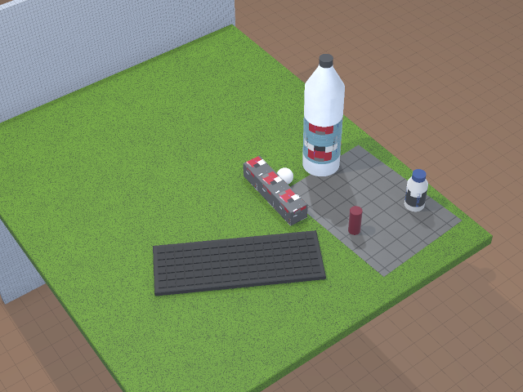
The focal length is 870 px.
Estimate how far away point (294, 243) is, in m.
1.880
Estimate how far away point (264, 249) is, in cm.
187.1
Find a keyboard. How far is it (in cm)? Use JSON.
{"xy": [237, 263], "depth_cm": 184.4}
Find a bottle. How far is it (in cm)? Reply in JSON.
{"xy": [323, 119], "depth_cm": 191.9}
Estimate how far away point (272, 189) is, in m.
1.957
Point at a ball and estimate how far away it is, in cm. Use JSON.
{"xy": [286, 175], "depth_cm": 200.0}
